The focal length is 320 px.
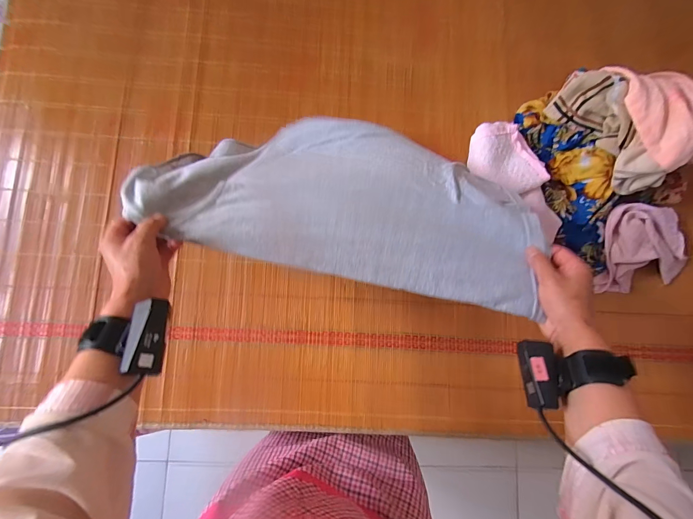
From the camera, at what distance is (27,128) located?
66.7cm

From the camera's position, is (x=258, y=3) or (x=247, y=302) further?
(x=258, y=3)

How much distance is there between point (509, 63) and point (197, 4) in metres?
0.727

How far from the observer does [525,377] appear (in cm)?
35.8

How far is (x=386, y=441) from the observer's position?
0.651 metres

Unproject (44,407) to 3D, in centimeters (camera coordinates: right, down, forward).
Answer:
(-25.9, 12.7, 27.4)

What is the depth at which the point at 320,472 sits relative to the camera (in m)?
0.506

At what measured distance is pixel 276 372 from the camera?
24.34 inches

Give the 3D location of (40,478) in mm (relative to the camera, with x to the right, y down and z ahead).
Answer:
(-224, 160, 234)

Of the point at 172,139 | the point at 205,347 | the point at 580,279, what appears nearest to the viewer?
the point at 580,279

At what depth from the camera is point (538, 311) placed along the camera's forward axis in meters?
0.391

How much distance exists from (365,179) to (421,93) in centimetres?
38.3

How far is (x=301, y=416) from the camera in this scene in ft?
2.007

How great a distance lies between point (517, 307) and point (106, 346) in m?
0.453

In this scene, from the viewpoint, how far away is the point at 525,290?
15.76 inches

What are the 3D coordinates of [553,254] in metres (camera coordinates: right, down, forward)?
(0.273, -0.006, 0.423)

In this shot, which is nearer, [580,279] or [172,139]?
[580,279]

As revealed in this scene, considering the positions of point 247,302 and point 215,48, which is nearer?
point 247,302

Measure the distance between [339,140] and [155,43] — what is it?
50.2cm

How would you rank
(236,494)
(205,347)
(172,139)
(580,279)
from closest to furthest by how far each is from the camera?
(580,279) → (236,494) → (205,347) → (172,139)

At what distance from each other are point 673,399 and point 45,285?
50.01 inches

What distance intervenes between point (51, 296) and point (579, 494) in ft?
2.783

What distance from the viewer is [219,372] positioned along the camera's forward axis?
0.613 metres
